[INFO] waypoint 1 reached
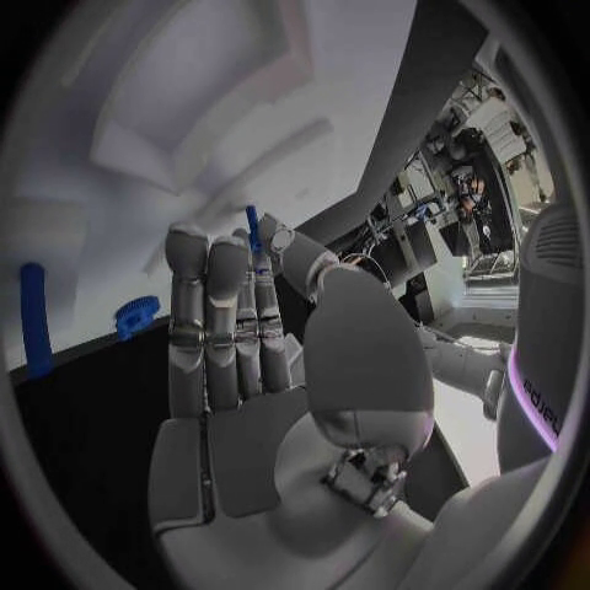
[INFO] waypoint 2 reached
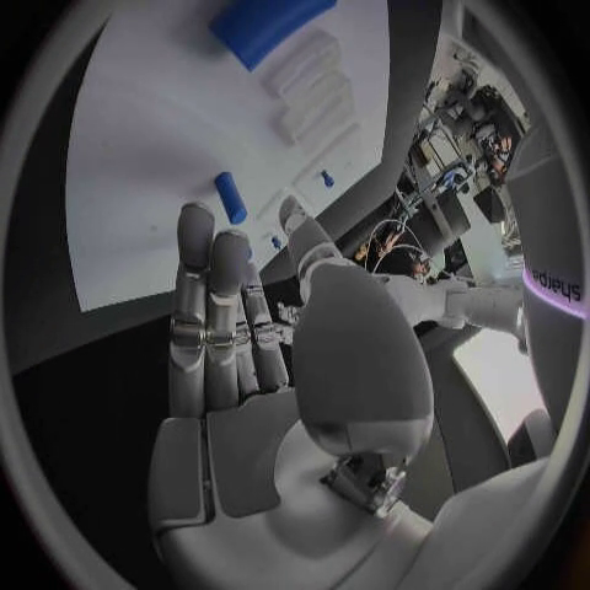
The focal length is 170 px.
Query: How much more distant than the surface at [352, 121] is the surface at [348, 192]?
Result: 20.0 cm
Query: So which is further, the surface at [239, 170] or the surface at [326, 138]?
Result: the surface at [326, 138]
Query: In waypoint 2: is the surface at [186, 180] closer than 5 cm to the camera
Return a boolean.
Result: false
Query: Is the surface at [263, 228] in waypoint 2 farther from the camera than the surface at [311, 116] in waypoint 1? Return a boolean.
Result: true
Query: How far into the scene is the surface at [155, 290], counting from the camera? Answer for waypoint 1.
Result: 16.6 cm
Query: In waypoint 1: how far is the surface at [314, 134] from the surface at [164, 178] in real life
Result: 9.6 cm
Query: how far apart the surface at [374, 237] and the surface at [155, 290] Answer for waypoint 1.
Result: 123.3 cm
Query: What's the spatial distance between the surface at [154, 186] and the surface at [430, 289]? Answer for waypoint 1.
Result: 398.1 cm
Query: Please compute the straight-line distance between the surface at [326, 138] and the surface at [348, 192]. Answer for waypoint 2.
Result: 21.8 cm
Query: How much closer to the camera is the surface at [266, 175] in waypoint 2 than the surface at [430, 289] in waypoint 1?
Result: 251.6 cm
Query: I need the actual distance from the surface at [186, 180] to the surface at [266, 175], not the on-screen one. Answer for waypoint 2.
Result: 9.1 cm
